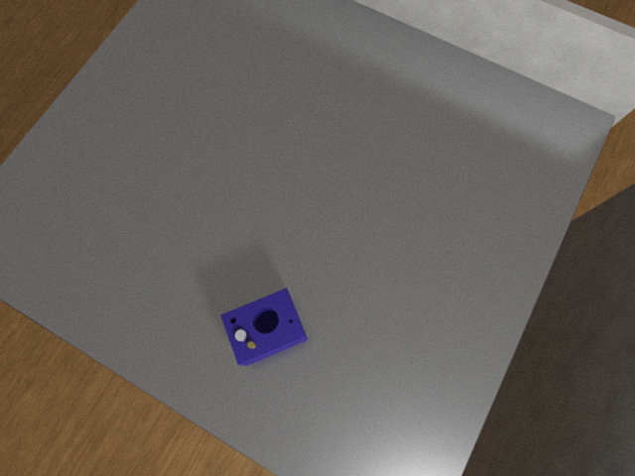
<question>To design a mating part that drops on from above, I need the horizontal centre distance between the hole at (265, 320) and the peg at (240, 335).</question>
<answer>approx. 0.041 m</answer>
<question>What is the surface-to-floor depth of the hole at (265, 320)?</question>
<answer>approx. 0.038 m</answer>
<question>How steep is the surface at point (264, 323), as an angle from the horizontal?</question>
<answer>approx. 0 degrees</answer>
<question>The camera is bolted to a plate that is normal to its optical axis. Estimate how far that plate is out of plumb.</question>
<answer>approx. 74 degrees</answer>
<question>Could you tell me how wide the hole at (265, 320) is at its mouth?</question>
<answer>approx. 0.038 m</answer>
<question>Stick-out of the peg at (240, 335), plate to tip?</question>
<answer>approx. 0.007 m</answer>
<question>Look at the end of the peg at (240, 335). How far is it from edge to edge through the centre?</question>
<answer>approx. 0.015 m</answer>
